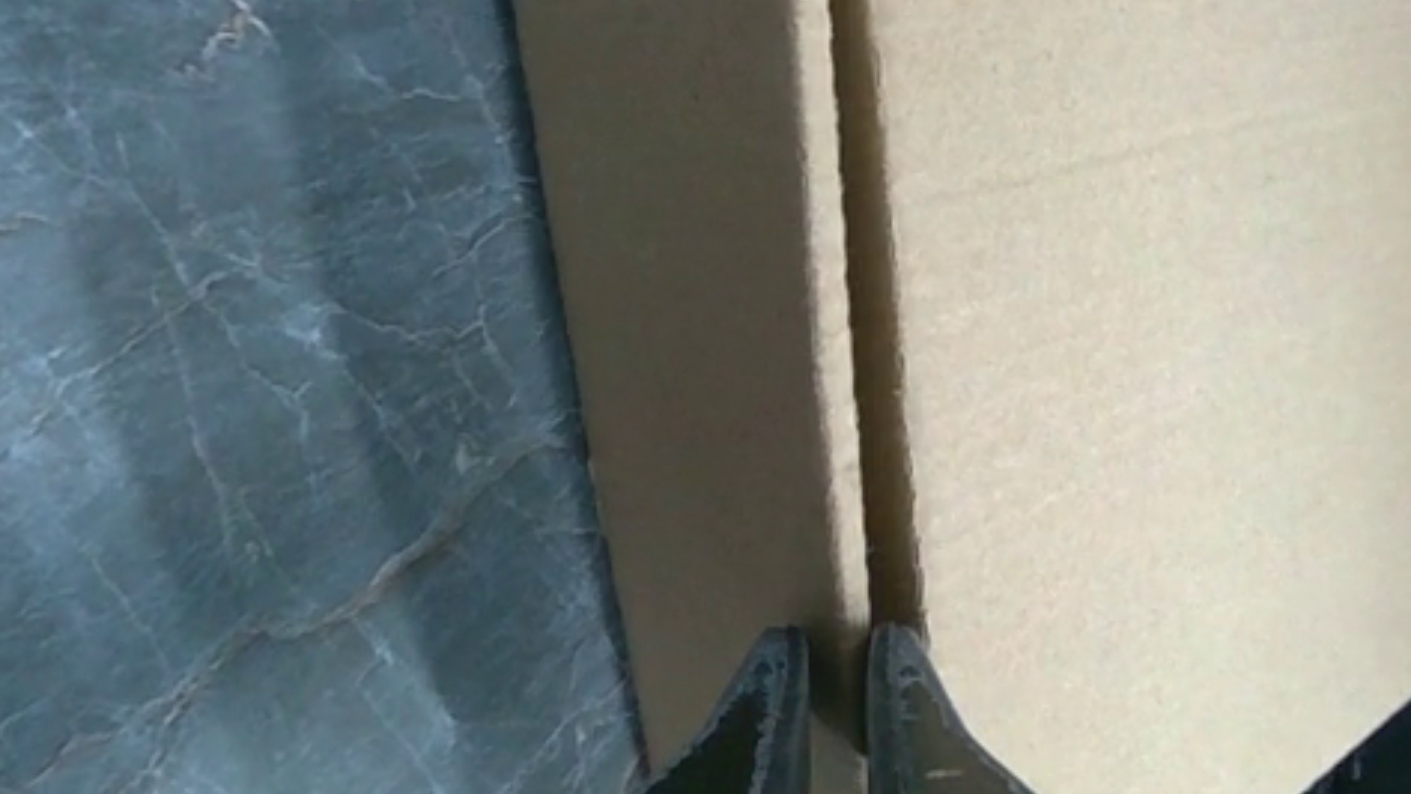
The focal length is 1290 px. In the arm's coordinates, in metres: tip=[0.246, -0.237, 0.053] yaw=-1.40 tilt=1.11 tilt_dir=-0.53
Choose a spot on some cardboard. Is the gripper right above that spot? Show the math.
Cardboard: pixel (1105, 99)
Going straight down, the gripper lands at: (540, 597)
Gap right in the image ~ 0.037 m
Gap up in the image ~ 0.066 m
Image right, in the arm's axes = (cos(yaw), sin(yaw)) = (cos(-1.40), sin(-1.40)) = (0.170, -0.985)
Image up, in the arm's axes = (-sin(yaw), cos(yaw)) = (0.985, 0.170)
Move = gap right * image right + gap up * image up = 0.037 * (0.170, -0.985) + 0.066 * (0.985, 0.170) = (0.071, -0.025) m
Goal = tip + move = (0.246, -0.237) + (0.071, -0.025) = (0.317, -0.262) m
Distance to move = sqrt(0.071**2 + (-0.025)**2) = 0.075 m
Lined up (within 0.02 m)? 0.075 >= 0.02, so no
